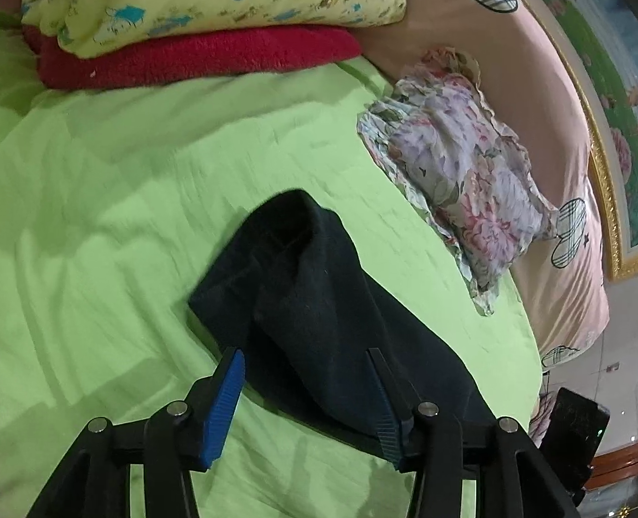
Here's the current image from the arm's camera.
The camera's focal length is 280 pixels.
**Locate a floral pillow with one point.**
(466, 169)

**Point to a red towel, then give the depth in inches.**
(197, 58), 8 inches

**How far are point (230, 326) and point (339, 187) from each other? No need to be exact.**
approx. 8 inches

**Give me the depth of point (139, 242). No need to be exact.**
approx. 6 inches

